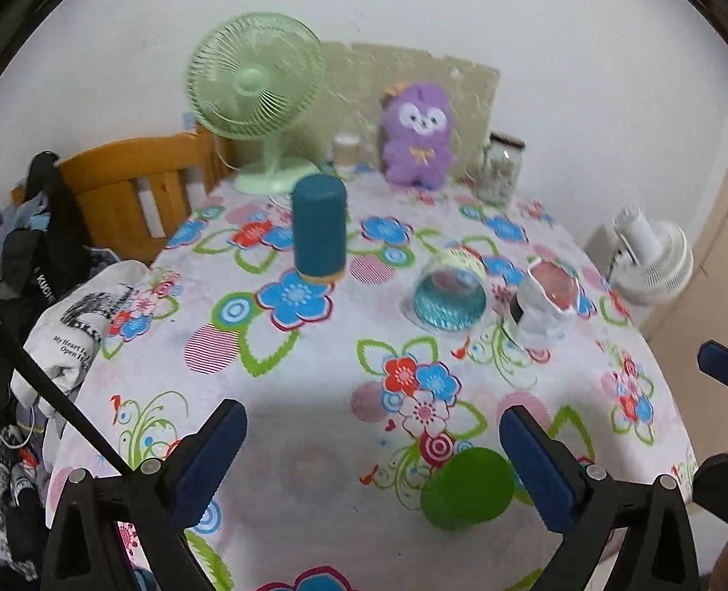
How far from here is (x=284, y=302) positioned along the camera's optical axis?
1.019 feet

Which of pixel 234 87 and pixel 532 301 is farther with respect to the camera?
pixel 234 87

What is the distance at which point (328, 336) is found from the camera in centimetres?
28.1

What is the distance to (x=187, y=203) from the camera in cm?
65.8

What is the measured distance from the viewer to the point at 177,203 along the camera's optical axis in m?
0.64

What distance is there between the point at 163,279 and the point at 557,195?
2.908 ft

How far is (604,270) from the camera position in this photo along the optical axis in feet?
2.60

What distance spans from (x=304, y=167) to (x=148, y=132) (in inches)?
17.02

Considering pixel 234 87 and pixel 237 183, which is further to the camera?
pixel 237 183

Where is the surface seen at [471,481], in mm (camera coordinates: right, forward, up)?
(62, 145, -107)

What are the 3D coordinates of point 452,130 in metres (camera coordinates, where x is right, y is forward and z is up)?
(0.192, 0.585, 0.369)

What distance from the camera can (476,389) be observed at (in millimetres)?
247

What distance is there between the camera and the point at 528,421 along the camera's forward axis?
87 mm

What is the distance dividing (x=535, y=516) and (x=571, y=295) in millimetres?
203

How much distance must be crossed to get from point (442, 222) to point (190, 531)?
497 mm

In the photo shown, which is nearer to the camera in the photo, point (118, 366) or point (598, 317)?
point (118, 366)

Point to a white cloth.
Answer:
(78, 327)

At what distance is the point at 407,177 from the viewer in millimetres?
556
